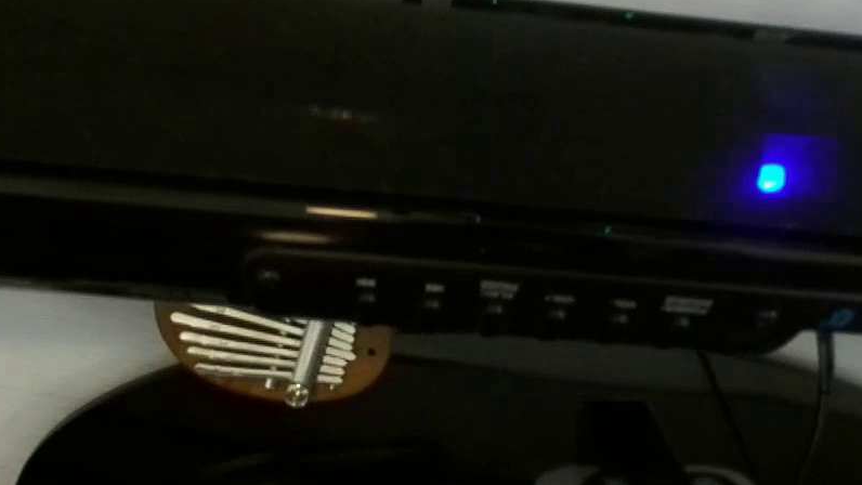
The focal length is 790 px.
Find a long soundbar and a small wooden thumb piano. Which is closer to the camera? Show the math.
Long soundbar: pixel (105, 80), depth ~ 15.2 cm
Small wooden thumb piano: pixel (268, 352), depth ~ 22.8 cm
Depths: 15.2 < 22.8
Closer to the camera: long soundbar
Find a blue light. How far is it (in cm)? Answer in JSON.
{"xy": [770, 179], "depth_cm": 16.1}
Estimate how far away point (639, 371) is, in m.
0.265
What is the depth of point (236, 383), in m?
0.235
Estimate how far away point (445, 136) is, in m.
0.156
